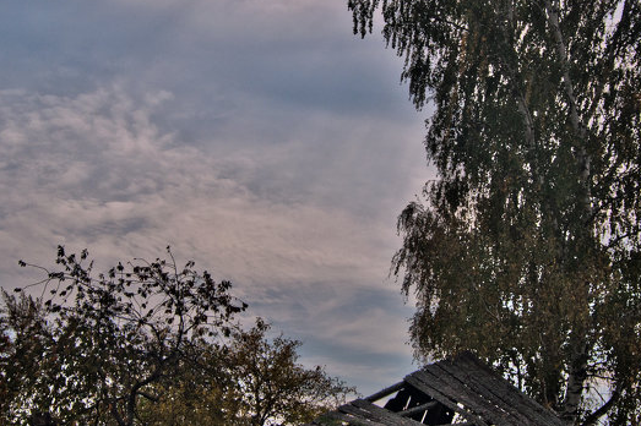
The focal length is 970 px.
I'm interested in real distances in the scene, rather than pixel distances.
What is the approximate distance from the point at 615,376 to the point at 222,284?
28.4ft

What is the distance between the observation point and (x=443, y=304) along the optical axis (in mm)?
21056

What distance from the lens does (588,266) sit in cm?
1885

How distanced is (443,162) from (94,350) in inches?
343

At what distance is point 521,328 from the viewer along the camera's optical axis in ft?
61.6

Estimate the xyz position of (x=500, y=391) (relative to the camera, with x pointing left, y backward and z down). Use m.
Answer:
(-3.05, -16.41, 3.00)

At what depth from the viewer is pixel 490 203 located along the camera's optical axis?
20385mm

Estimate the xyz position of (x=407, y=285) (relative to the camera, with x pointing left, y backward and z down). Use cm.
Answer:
(-205, -2268, 169)

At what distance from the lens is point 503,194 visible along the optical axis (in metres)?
20.0

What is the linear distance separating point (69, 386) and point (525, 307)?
32.0 feet

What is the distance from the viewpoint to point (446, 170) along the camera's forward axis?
2184 cm

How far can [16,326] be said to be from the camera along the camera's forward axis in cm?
2132

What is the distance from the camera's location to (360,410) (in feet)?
46.9

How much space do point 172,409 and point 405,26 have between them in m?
10.1

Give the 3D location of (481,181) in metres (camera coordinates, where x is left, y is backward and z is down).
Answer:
(-3.46, -20.73, -0.68)

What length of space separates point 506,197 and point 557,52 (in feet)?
11.9

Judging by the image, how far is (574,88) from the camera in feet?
67.6

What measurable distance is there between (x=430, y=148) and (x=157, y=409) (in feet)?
27.4
